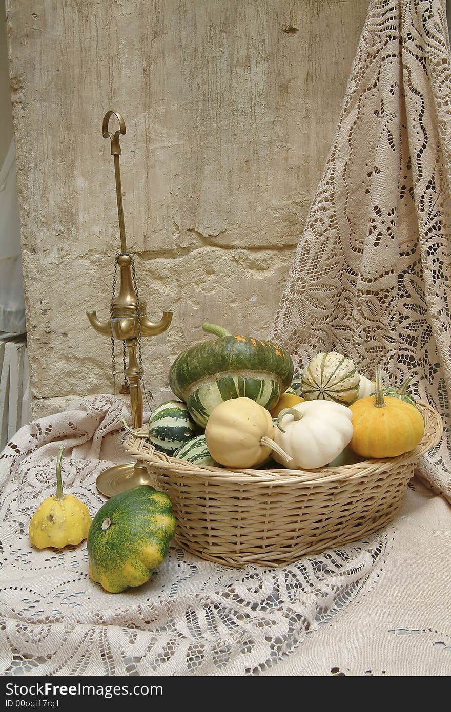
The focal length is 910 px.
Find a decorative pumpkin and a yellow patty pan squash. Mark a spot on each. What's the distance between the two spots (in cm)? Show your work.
Decorative pumpkin: at (228, 373), depth ~ 117.2 cm
Yellow patty pan squash: at (130, 538), depth ~ 106.2 cm
Gap in the image plane ~ 22.3 cm
Depth gap = 117.2 - 106.2 = 11.0 cm
Total distance = sqrt(gap in the image plane**2 + depth gap**2) = sqrt(22.3**2 + 11.0**2) = 24.9 cm
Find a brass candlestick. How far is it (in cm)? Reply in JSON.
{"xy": [126, 330], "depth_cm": 129.7}
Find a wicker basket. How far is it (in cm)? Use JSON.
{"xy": [280, 503], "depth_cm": 109.0}
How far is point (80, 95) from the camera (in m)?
1.479
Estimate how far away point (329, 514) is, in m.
1.130
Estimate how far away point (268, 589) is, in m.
1.071
